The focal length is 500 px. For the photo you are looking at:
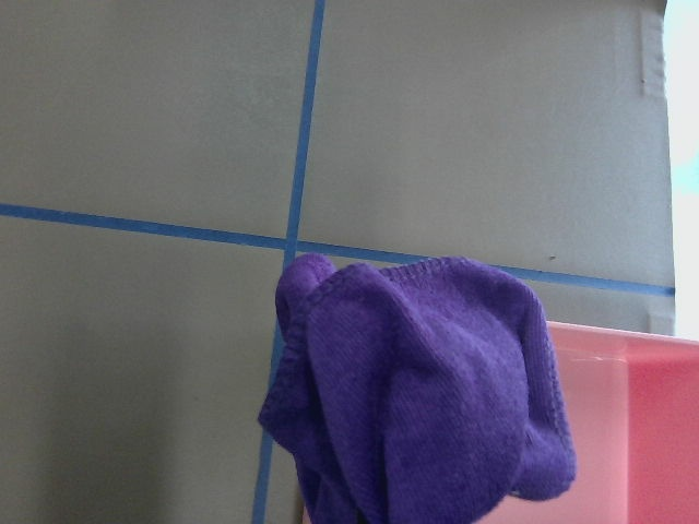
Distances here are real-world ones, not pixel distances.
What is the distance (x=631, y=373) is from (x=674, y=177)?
0.225 metres

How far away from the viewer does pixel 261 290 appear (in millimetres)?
444

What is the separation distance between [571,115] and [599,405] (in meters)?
0.300

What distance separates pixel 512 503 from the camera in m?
0.451

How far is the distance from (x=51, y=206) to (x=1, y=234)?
0.142ft

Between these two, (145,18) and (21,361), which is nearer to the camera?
(21,361)

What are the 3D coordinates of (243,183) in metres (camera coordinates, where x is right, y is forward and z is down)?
(-0.098, 0.457, -0.069)

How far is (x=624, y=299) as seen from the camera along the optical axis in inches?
20.19

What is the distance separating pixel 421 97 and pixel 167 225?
0.274 meters

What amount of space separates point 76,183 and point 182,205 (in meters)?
0.088

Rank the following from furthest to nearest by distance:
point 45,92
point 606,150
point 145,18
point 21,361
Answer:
point 606,150
point 145,18
point 45,92
point 21,361

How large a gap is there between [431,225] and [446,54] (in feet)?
0.604

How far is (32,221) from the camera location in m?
0.417

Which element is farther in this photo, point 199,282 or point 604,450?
point 604,450

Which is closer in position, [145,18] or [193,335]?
[193,335]

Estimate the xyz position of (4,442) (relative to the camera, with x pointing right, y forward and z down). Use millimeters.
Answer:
(-266, 386, 140)

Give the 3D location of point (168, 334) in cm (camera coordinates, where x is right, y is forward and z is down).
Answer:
(-15.2, 42.3, 6.2)

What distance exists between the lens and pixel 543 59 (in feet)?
1.785

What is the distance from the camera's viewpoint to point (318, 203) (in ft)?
1.536

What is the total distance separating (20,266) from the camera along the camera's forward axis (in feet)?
1.343

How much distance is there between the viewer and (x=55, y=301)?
0.410m

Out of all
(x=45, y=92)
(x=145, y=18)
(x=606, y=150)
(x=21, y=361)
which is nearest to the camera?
(x=21, y=361)

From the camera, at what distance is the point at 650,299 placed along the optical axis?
1.702ft
